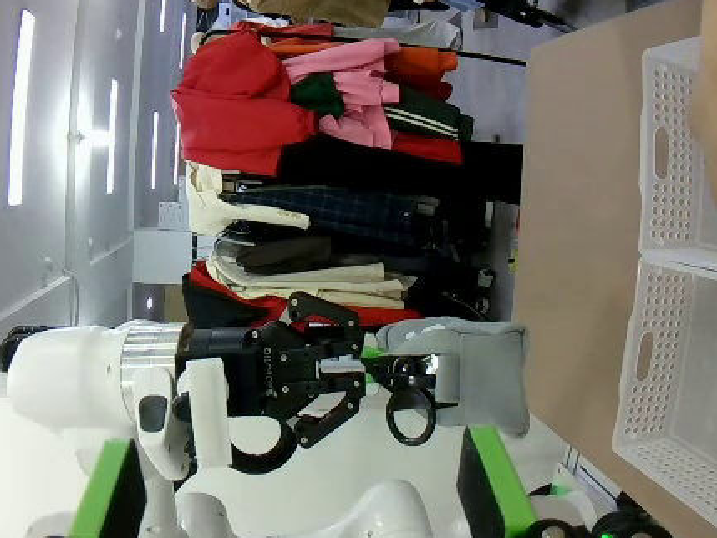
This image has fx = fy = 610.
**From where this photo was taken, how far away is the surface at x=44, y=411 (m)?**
0.47

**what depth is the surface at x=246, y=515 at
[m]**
1.89

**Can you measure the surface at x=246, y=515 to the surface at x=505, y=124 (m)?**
2.06

